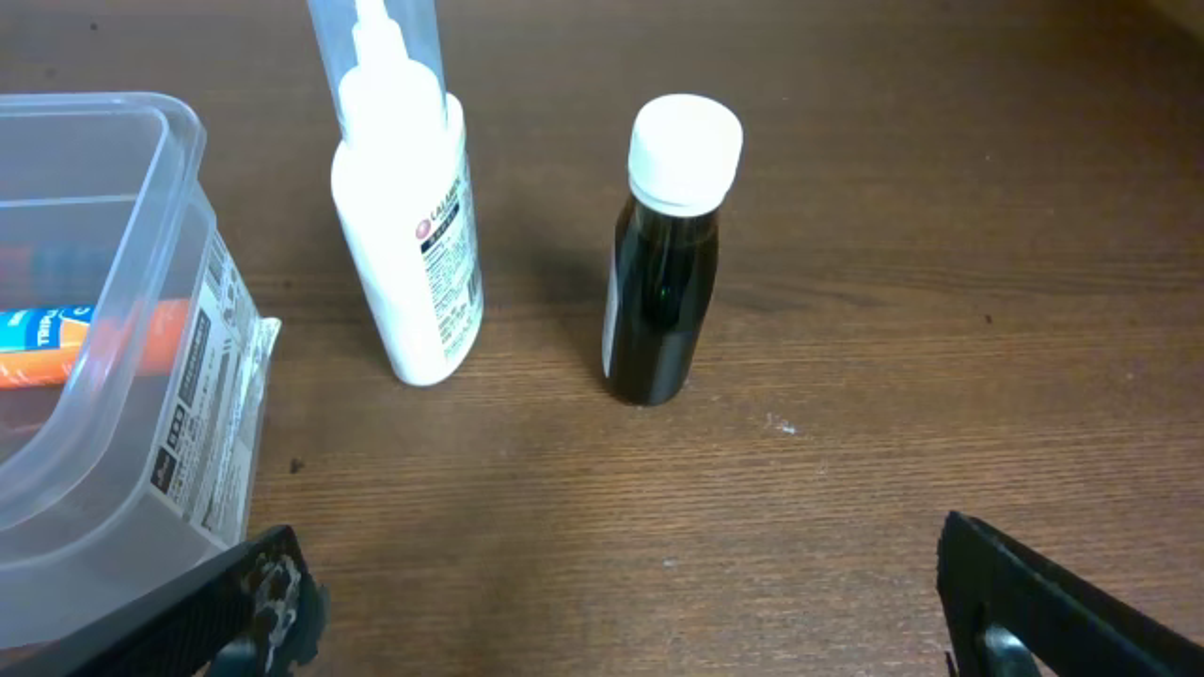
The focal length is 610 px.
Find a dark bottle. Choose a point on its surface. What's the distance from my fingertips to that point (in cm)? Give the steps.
Where the fingertips would meet: at (595, 560), depth ≈ 9.5 cm
Dark bottle: at (687, 138), depth ≈ 16.3 cm
Forward = object depth - fingertip depth = 16.3 - 9.5 = 6.8 cm
Right of the fingertips ≈ 2.5 cm
Down from the fingertips ≈ -8.8 cm
Total distance = √(forward² + right² + down²) = √(6.8² + 2.5² + (-8.8)²) = 11.4 cm
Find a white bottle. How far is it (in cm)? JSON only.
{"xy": [399, 172], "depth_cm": 16.7}
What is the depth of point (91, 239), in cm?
22.5
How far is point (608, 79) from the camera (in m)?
0.383
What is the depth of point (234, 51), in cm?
37.9
